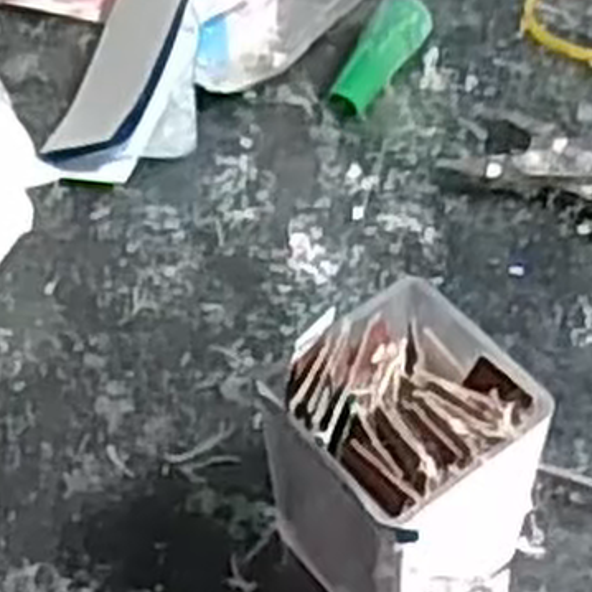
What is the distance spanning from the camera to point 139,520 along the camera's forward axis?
245 millimetres

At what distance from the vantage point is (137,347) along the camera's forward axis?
27.0 centimetres

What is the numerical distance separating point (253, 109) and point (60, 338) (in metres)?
0.076

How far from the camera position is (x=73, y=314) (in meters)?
0.275

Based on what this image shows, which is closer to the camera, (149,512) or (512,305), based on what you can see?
(149,512)

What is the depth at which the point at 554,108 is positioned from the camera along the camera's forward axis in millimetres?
311

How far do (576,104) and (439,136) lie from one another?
34mm

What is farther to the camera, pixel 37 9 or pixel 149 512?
pixel 37 9

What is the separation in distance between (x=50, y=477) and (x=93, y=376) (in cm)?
2.4

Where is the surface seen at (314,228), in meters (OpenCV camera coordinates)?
(0.004, -0.015, 0.288)

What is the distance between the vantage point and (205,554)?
9.48 inches

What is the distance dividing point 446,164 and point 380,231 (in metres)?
0.025

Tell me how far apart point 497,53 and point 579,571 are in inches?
5.41

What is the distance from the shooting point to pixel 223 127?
0.307 m

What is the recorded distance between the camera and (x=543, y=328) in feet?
0.891

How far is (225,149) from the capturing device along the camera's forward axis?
0.994 ft

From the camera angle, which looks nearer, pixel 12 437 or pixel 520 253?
pixel 12 437

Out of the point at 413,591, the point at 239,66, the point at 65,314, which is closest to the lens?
the point at 413,591

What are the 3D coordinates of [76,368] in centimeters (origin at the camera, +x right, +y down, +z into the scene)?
(-4.4, 1.5, 26.7)

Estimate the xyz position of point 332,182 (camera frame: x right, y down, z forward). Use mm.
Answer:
(8, -25, 296)

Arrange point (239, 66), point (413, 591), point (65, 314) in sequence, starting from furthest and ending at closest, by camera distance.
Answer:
1. point (239, 66)
2. point (65, 314)
3. point (413, 591)

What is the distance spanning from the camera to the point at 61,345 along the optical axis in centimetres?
27.0
